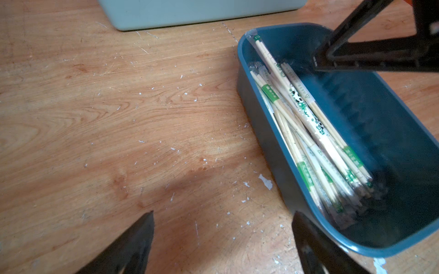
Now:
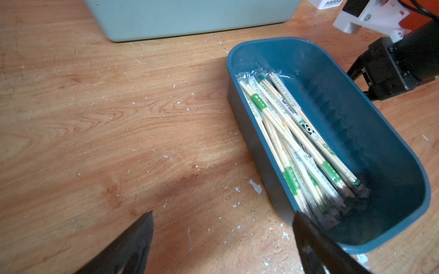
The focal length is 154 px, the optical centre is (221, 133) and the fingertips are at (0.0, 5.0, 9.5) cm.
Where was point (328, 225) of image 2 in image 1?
[343, 224]
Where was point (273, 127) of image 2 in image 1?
[285, 120]
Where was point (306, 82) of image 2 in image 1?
[321, 73]
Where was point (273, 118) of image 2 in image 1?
[285, 110]
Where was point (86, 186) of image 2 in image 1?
[93, 177]
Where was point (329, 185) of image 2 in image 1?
[344, 182]
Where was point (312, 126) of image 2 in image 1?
[327, 119]
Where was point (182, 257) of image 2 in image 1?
[189, 251]
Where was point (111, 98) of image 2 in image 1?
[117, 89]
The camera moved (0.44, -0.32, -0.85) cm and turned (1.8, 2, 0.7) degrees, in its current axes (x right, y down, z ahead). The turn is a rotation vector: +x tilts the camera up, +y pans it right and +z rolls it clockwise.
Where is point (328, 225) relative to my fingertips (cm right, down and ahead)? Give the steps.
Match in image 1: (343, 224)
Lens distortion: small
With the camera's turn undone = (343, 224) rotated by (-1.8, -2, -0.7) degrees = (338, 227)
Disparity in x = 338 − 328 = 10 px
Pixels from centre = 338 − 221 = 117 px
Depth = (focal length × move right − pixels from centre × move ahead) ÷ disparity = (154 × 0.44 − 117 × (-0.85)) ÷ 10 = (67.76 − (-99.45)) ÷ 10 = 167.21 ÷ 10 = 16.7 cm
Right of the camera ≈ 11.6 cm
Down from the camera ≈ 9.4 cm
From the fingertips = (right, down, depth) − fingertips = (11.6, 9.4, 16.7) − (0.0, 5.0, 9.5) = (11.6, 4.4, 7.2) cm
Between the fingers? no
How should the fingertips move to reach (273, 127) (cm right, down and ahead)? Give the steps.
Match in image 1: (285, 120)
Lens distortion: small
With the camera's turn undone = (285, 120) rotated by (-1.8, -2, -0.7) degrees = (279, 124)
Disparity in x = 279 − 273 = 6 px, too small to triangulate
Estimated depth ≈ 22.2 cm
Right of the camera = (x − centre x) × depth ÷ focal length = (273 − 221) × 22.2 ÷ 154 = 7.5 cm
Down from the camera = (y − centre y) × depth ÷ focal length = (127 − 133) × 22.2 ÷ 154 = -0.9 cm
From the fingertips = (right, down, depth) − fingertips = (7.5, -0.9, 22.2) − (0.0, 5.0, 9.5) = (7.5, -5.9, 12.7) cm
Between the fingers? no
